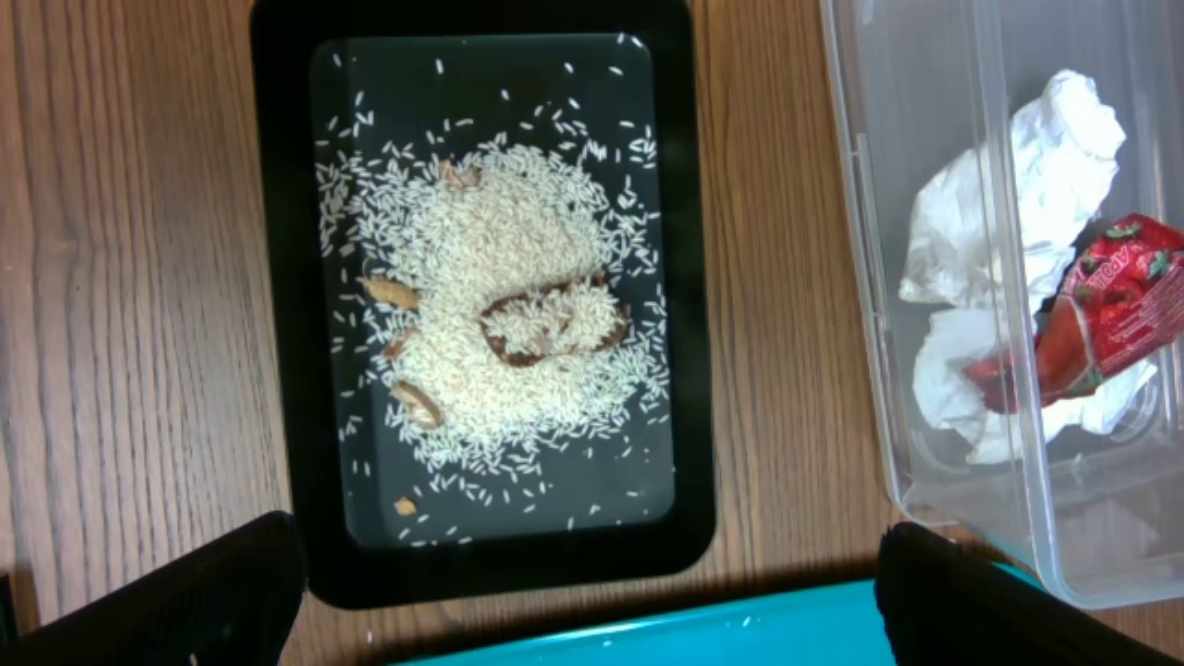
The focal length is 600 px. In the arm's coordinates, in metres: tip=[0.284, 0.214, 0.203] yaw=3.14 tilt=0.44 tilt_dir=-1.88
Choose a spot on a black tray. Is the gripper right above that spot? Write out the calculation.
Black tray: at (524, 554)
Where the gripper would land: (532, 388)
Error right in the picture ≈ -0.003 m
Error up in the picture ≈ -0.085 m
Picture right, in the arm's axes = (cos(yaw), sin(yaw)) = (cos(3.14), sin(3.14)) = (-1.000, 0.002)
Picture up, in the arm's axes = (-sin(yaw), cos(yaw)) = (-0.002, -1.000)
Move = error right * picture right + error up * picture up = -0.003 * (-1.000, 0.002) + (-0.085) * (-0.002, -1.000) = (0.003, 0.085) m
Goal = tip + move = (0.284, 0.214) + (0.003, 0.085) = (0.287, 0.299) m
Distance to move = sqrt(0.003^2 + 0.085^2) = 0.085 m
Lined up (within 0.02 m)? 0.085 >= 0.02, so no
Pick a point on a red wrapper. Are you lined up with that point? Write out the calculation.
Red wrapper: at (1116, 320)
Where the gripper would land: (532, 388)
Error right in the picture ≈ 0.293 m
Error up in the picture ≈ 0.037 m
Picture right, in the arm's axes = (cos(yaw), sin(yaw)) = (cos(3.14), sin(3.14)) = (-1.000, 0.002)
Picture up, in the arm's axes = (-sin(yaw), cos(yaw)) = (-0.002, -1.000)
Move = error right * picture right + error up * picture up = 0.293 * (-1.000, 0.002) + 0.037 * (-0.002, -1.000) = (-0.293, -0.036) m
Goal = tip + move = (0.284, 0.214) + (-0.293, -0.036) = (-0.009, 0.178) m
Distance to move = sqrt((-0.293)^2 + (-0.036)^2) = 0.295 m
Lined up (within 0.02 m)? 0.295 >= 0.02, so no
